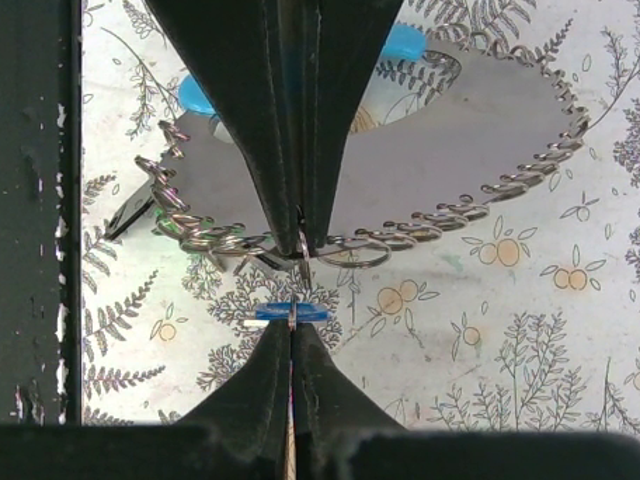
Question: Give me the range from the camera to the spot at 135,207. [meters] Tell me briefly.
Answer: In this image, the depth of the spot at 135,207 is roughly 0.238 meters.

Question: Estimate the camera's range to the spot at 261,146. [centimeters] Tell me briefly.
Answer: The spot at 261,146 appears at a camera distance of 11.3 centimeters.

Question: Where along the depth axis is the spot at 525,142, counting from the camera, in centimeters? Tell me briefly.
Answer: Seen from the camera, the spot at 525,142 lies at a depth of 19.9 centimeters.

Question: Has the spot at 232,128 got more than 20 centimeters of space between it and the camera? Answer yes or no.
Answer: No

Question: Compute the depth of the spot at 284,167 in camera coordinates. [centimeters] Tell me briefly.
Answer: The range from the camera to the spot at 284,167 is 12.0 centimeters.

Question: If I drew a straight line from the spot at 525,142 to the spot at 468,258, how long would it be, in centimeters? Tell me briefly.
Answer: As the crow flies, the spot at 525,142 to the spot at 468,258 is 7.3 centimeters.

